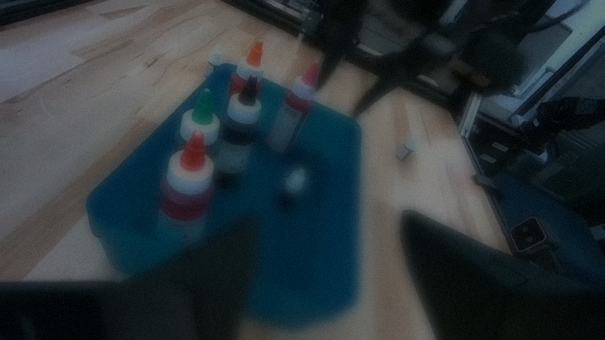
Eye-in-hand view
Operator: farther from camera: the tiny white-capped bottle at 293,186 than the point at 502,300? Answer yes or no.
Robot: Yes.
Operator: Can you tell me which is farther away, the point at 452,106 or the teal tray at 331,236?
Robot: The point at 452,106.
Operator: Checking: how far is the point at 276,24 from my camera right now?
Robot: 71 cm.
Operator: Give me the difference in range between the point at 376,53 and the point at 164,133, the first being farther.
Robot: 58 cm.
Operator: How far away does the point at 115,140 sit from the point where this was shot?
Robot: 31 cm.
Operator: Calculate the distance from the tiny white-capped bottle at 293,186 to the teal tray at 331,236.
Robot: 6 cm.
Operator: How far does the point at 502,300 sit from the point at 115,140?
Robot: 34 cm.
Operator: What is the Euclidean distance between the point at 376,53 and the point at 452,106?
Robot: 25 cm.
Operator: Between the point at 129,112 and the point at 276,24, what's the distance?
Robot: 48 cm.
